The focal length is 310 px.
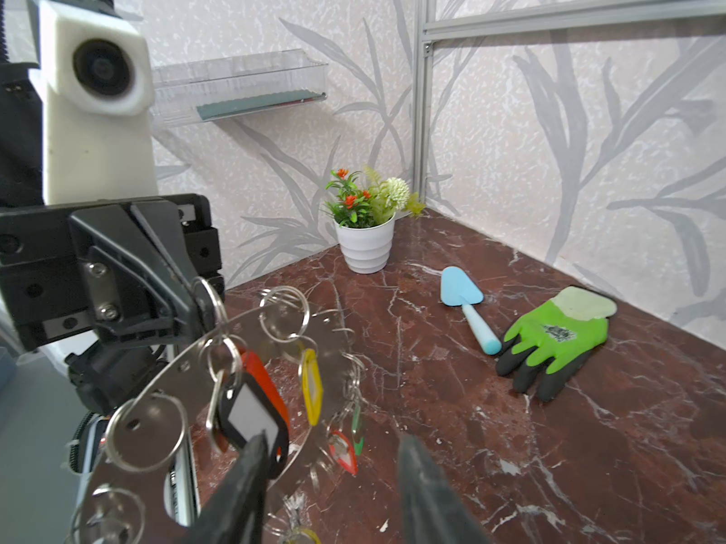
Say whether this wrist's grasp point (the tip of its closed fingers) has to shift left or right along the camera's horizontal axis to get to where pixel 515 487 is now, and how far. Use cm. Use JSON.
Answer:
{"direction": "right", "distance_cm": 17.8}

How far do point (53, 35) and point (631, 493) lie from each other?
55.7 centimetres

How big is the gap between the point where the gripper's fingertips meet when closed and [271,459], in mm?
28

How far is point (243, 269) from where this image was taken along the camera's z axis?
2.507 feet

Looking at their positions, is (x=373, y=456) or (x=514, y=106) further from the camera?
(x=514, y=106)

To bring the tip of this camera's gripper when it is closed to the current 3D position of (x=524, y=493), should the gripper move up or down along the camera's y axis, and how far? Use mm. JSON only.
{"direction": "down", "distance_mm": 176}

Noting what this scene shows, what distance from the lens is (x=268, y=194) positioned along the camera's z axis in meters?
0.717

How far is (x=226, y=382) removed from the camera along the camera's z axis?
0.333 ft

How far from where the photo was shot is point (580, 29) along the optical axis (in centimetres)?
52.4

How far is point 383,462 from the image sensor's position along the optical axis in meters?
0.382

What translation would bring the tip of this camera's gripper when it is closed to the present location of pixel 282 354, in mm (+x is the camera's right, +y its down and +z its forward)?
(-23, -19, 32)

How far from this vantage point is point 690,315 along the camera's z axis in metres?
0.533

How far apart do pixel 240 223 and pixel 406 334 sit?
456mm

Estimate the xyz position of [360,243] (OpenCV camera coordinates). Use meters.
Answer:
(-0.009, -0.052, 0.620)

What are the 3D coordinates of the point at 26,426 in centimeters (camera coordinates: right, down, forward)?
(-53.3, 23.0, 42.5)

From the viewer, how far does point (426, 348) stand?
51.5 cm

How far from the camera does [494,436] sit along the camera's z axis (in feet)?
1.325

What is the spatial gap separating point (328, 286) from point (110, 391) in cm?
40.8

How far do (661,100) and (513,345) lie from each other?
0.379 meters

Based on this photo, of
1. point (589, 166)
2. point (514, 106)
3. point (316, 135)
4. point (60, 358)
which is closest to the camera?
point (60, 358)

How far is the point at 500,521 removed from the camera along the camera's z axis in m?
0.337

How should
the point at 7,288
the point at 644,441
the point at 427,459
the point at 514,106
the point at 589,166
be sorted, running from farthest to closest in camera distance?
the point at 514,106 → the point at 589,166 → the point at 644,441 → the point at 7,288 → the point at 427,459

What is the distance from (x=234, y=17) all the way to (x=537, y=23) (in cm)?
52.5

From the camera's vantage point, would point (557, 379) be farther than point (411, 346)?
No

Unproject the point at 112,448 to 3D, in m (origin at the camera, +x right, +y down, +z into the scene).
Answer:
(-0.077, 0.051, 0.086)

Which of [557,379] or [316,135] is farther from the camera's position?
[316,135]

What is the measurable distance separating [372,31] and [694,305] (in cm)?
74.6
